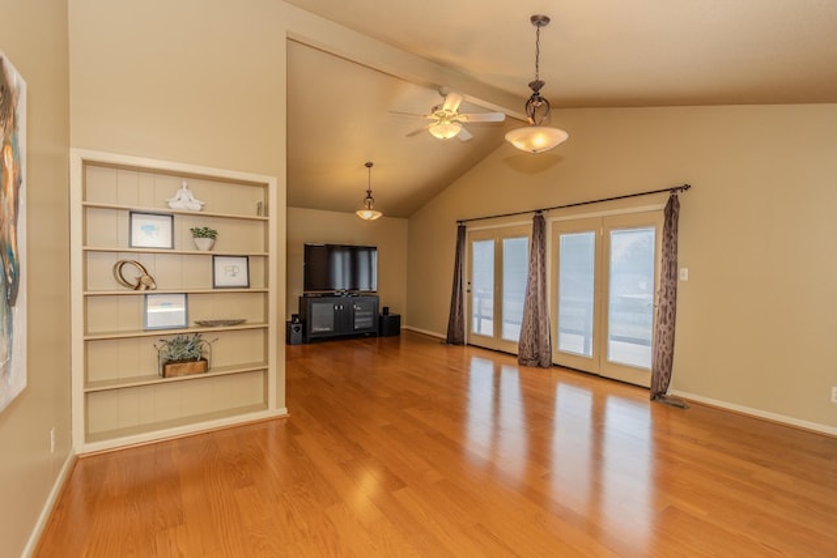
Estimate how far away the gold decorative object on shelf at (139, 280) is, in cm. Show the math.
Endpoints: (114, 277), (153, 277)
True span ≈ 30.8 cm
Span in the image = 153 − 114 = 39 px
Focal length ≈ 400 px
Distance from the camera = focal length × true span ÷ span in the image = 400 × 30.8 ÷ 39 = 315.9 cm
